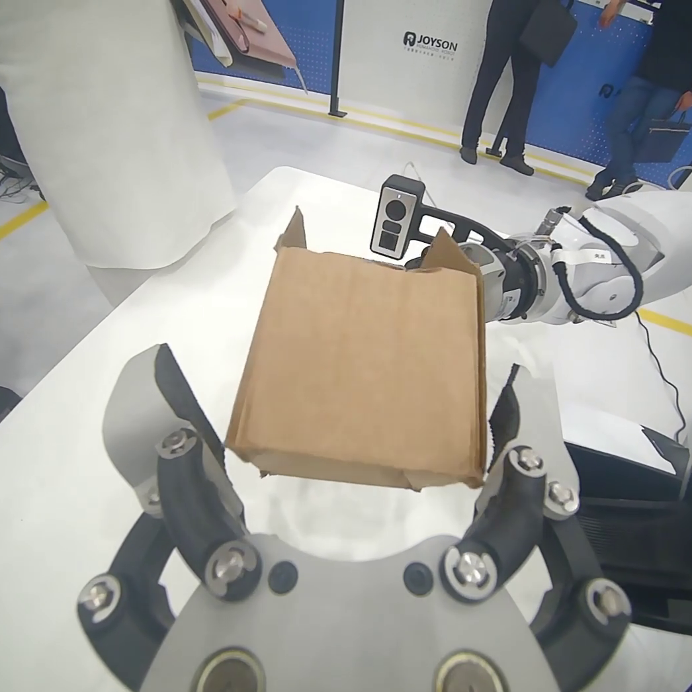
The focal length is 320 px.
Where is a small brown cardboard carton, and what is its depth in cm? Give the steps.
Location: (362, 382)
Endpoints: (252, 339), (483, 361)
Span in pixels = sqrt((483 - 252)^2 + (361 - 339)^2) = 232 px
Physical span: about 7.5 cm
Distance = focal length * physical span / span in pixels = 320 * 7.5 / 232 = 10.3 cm
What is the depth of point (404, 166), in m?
2.303
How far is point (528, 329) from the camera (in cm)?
50.4
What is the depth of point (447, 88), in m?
2.457
